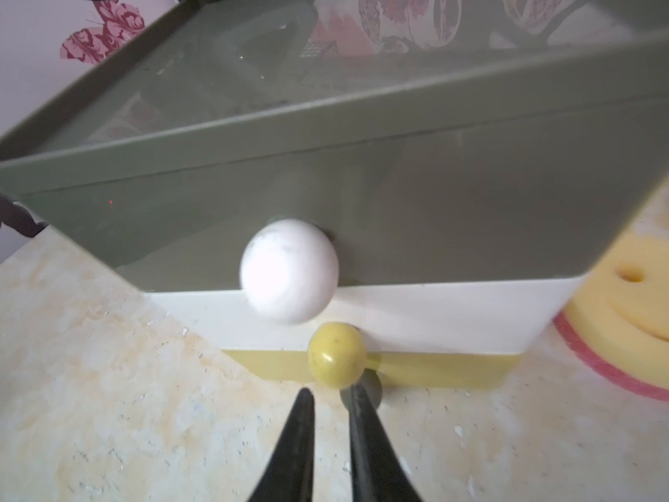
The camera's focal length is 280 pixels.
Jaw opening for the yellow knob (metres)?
About 0.028 m.

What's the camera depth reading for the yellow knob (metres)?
About 0.125 m.

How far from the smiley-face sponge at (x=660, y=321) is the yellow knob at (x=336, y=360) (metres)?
About 0.209 m.

